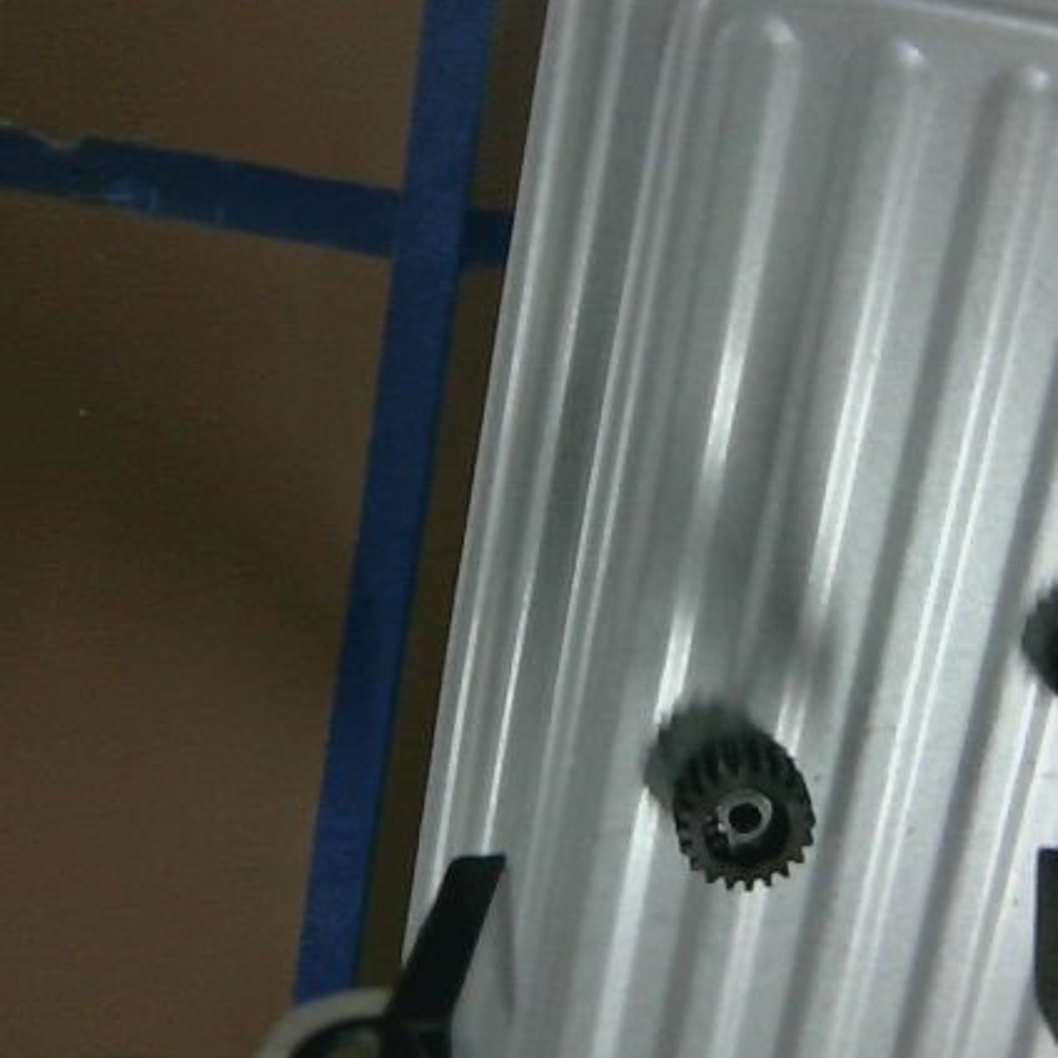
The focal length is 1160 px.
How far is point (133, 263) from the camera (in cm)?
17.2
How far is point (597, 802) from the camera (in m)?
0.188
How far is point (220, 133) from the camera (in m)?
0.169
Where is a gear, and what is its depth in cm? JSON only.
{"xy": [742, 802], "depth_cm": 18.0}
